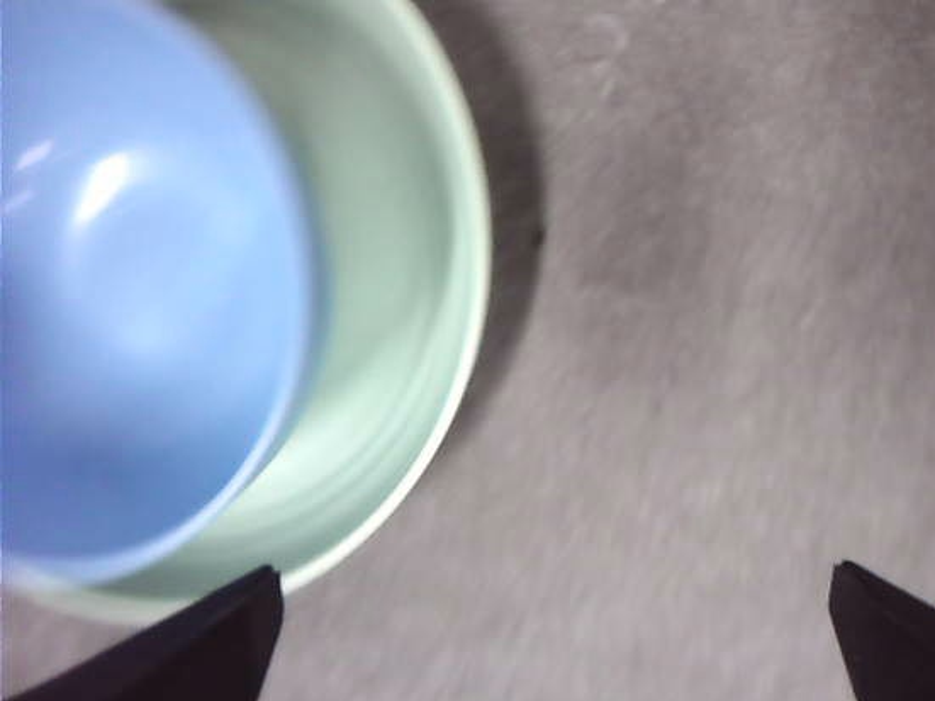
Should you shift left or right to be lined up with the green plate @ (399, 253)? Left!
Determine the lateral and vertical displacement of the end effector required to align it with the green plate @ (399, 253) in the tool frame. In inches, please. Move the gripper 1.9 in left and 1.3 in up.
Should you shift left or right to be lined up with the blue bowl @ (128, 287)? Left!
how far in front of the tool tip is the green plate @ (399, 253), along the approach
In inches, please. About 4.9 in along the axis.
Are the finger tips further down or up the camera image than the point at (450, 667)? The finger tips are further up in the camera image.
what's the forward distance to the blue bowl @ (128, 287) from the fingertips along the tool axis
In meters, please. About 0.129 m.
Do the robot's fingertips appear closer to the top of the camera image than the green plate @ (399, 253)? No.
